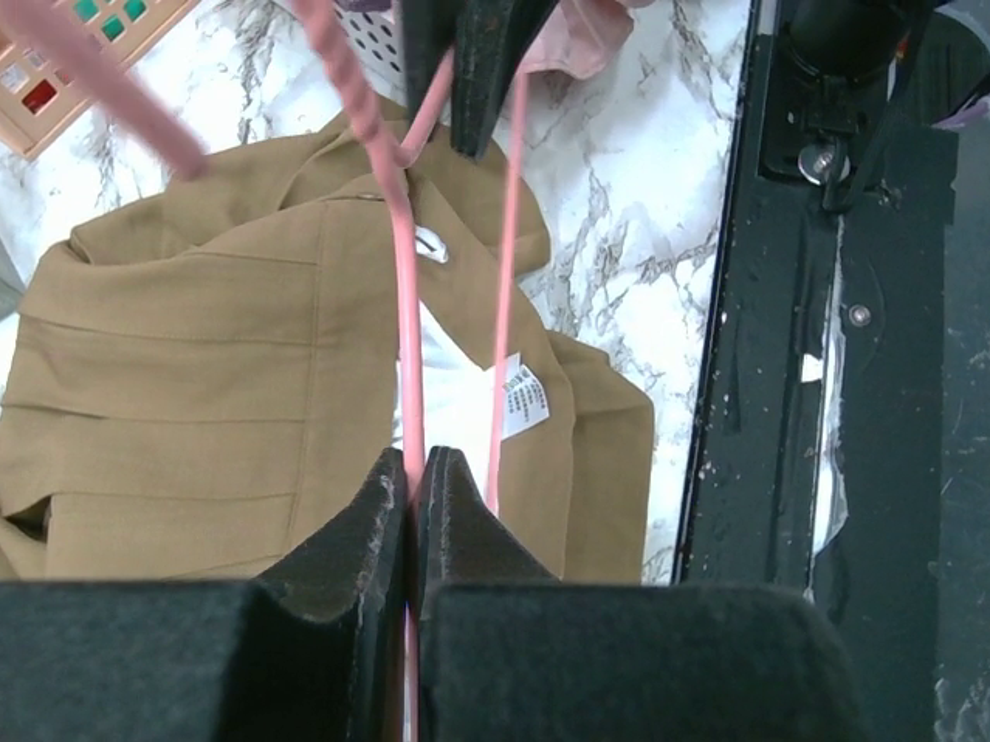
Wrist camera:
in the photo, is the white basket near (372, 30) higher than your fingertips Yes.
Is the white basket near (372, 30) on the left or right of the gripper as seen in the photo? Left.
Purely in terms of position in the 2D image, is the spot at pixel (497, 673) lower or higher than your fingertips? Lower.
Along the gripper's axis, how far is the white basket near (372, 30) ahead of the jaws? 13.0 inches.
